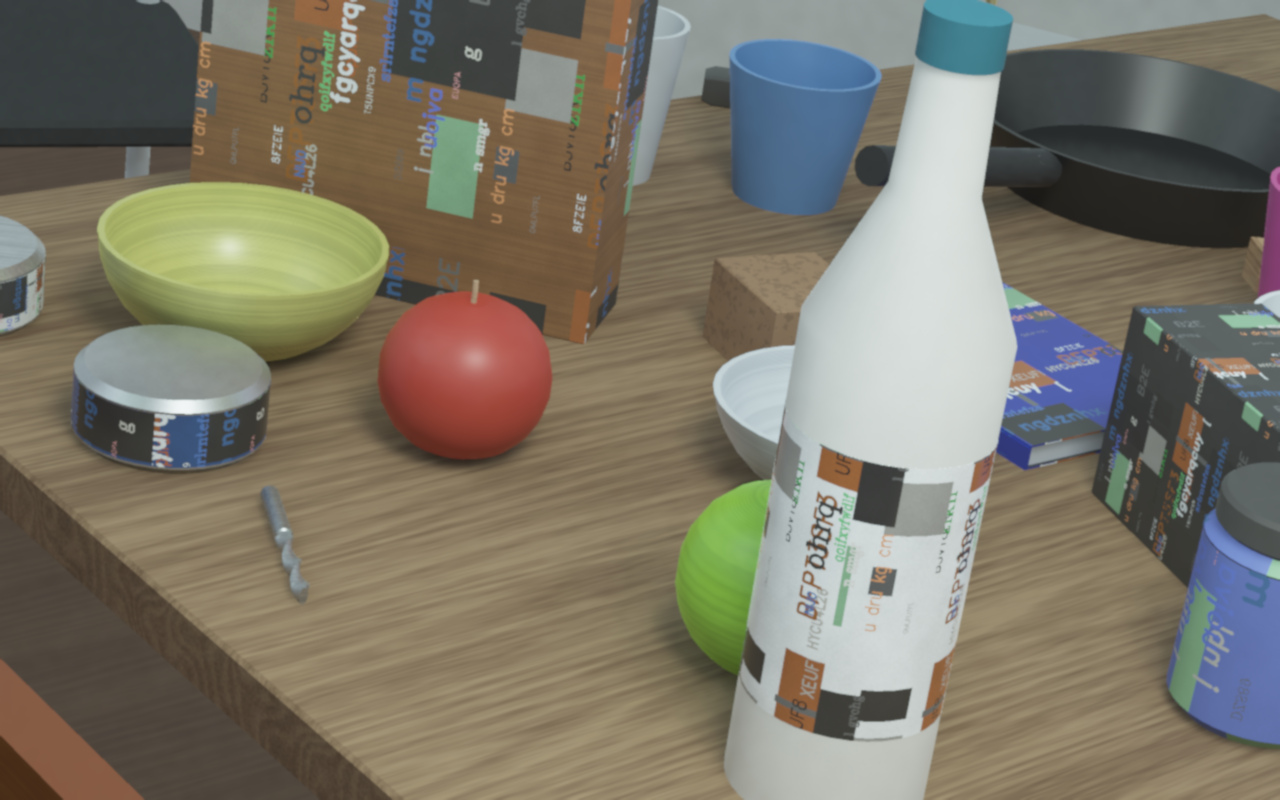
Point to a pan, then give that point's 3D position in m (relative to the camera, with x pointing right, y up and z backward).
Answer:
(1131,136), at (0.310, 0.166, -1.788)

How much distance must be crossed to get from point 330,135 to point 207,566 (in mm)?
312

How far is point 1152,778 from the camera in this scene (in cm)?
109.6

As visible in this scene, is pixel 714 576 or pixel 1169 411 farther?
pixel 1169 411

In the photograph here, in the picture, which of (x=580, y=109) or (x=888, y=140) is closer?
(x=580, y=109)

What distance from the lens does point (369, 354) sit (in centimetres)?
135.2

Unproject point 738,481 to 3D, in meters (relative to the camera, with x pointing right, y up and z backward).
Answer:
(0.044, -0.037, -1.282)

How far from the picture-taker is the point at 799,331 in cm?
98.6

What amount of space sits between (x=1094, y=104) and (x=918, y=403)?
88.3 centimetres

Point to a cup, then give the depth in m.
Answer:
[796, 124], 1.563 m

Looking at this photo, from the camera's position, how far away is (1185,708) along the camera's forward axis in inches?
44.72

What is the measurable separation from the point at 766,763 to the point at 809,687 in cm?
3.9

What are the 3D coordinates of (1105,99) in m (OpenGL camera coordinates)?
(0.295, 0.191, -1.801)

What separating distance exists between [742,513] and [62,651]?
6.229ft

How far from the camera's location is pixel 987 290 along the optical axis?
0.96 meters

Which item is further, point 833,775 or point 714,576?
point 714,576

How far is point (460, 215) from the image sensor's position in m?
1.39

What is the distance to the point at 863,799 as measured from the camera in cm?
102.7

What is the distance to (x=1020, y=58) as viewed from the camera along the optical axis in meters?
1.78
